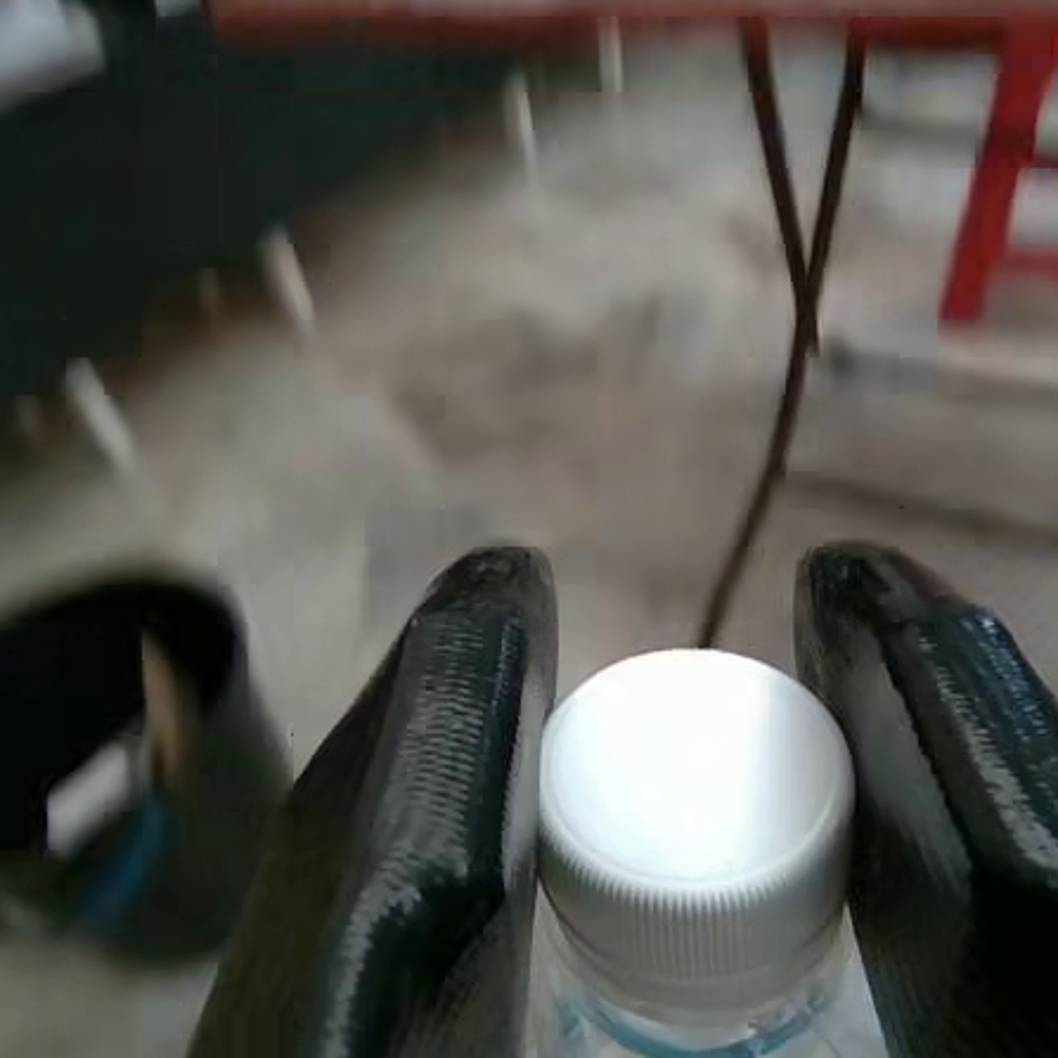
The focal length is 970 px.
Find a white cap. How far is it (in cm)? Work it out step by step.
Location: (699, 779)
Opposite edges: (695, 652), (695, 1007)
Size in pixels = 1007 - 652 = 355 px
True size ≈ 3.0 cm
Distance from the camera = focal length · true size / size in pixels = 970 · 3.0 / 355 = 8.2 cm
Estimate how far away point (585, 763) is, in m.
0.082
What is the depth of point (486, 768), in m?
0.063
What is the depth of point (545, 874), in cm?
7.9
